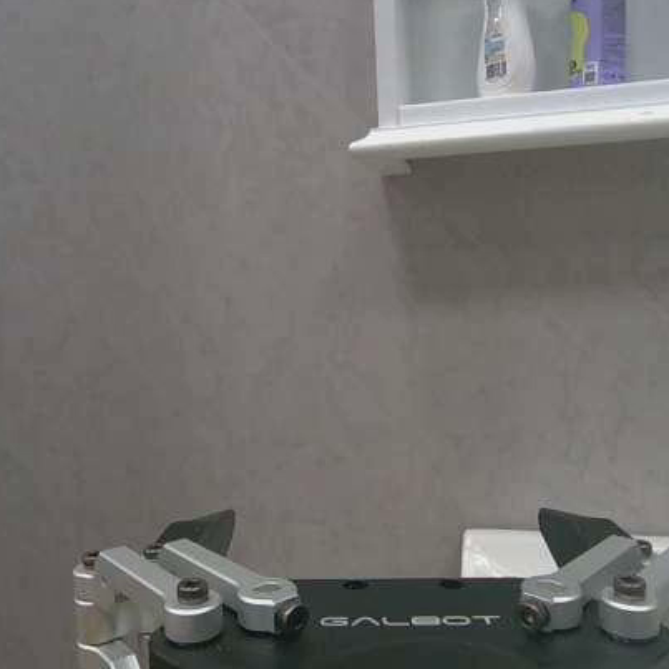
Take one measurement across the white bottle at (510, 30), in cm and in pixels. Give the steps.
Physical span ≈ 3.6 cm
Edges: (483, 30), (528, 30)
Span in the image = 528 - 483 = 45 px
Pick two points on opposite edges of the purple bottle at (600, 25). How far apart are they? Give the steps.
Physical span ≈ 4.2 cm
Edges: (572, 26), (625, 25)
Span in the image = sqrt((625 - 572)^2 + (26 - 25)^2) = 53 px
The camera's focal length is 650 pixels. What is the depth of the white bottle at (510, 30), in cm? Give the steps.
Distance from the camera = focal length * physical span / span in the image = 650 * 3.6 / 45 = 52.0 cm
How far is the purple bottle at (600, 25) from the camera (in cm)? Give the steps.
Distance from the camera = focal length * physical span / span in the image = 650 * 4.2 / 53 = 51.5 cm
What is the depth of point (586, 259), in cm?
61.7
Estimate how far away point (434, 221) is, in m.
0.646
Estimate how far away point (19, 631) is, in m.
0.851
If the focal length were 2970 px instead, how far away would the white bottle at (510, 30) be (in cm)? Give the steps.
Distance from the camera = focal length * physical span / span in the image = 2970 * 3.6 / 45 = 237.6 cm
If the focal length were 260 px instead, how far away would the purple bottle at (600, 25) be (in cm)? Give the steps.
Distance from the camera = focal length * physical span / span in the image = 260 * 4.2 / 53 = 20.6 cm
